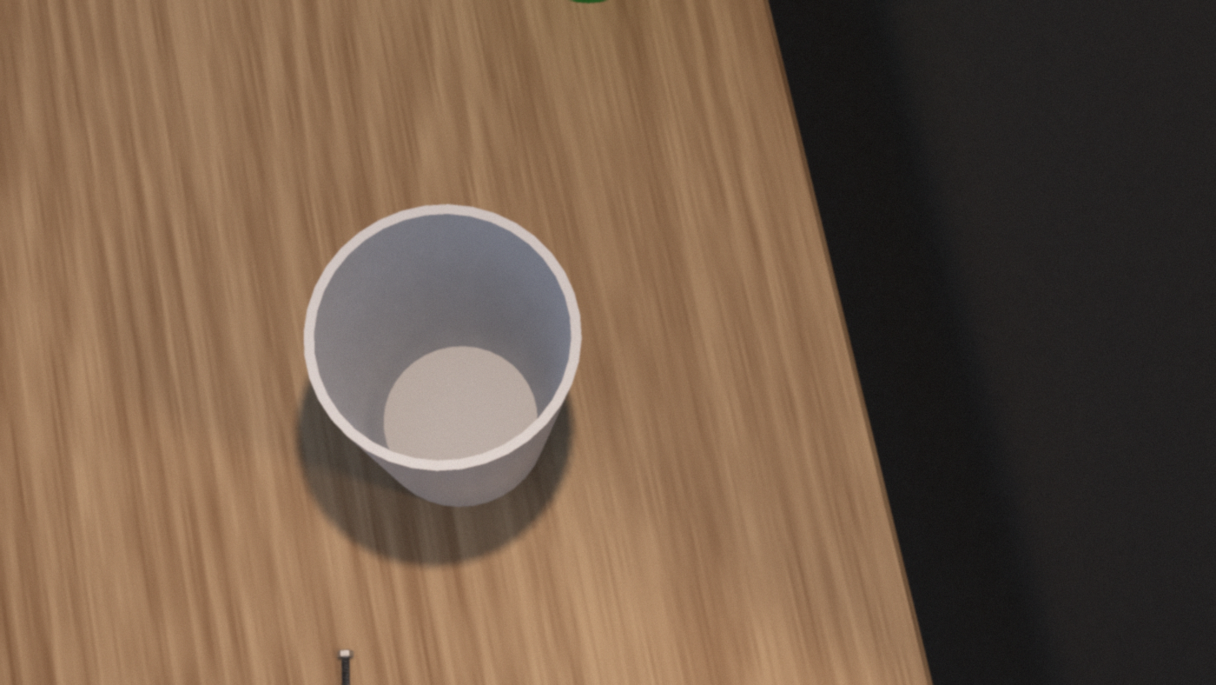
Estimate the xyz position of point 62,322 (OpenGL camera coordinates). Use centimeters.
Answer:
(-18.6, 0.7, -82.5)

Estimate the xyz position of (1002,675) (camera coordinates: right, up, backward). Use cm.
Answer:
(14.3, -12.1, -88.0)

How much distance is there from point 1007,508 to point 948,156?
4.74 inches

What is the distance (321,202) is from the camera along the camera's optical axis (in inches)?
32.99

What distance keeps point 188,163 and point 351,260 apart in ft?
0.45

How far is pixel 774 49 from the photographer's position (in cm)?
85.5

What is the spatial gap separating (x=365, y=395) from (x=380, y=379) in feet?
0.05

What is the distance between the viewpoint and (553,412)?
711 millimetres

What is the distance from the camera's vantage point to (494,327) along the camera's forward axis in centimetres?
79.8

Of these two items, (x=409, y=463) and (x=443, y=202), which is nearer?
(x=409, y=463)

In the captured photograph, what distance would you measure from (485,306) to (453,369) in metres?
0.04

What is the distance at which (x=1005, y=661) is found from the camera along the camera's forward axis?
871 millimetres

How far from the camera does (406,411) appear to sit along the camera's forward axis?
0.81 meters

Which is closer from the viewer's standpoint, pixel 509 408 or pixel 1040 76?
pixel 1040 76

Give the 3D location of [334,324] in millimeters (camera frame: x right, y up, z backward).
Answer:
(-83, 5, -739)

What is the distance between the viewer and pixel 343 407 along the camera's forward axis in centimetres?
73.7

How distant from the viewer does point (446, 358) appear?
81.8 cm

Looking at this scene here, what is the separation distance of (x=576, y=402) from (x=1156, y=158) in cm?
28.7

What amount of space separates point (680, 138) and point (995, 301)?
134mm

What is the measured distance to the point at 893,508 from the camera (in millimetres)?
1050

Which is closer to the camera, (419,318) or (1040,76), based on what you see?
(1040,76)
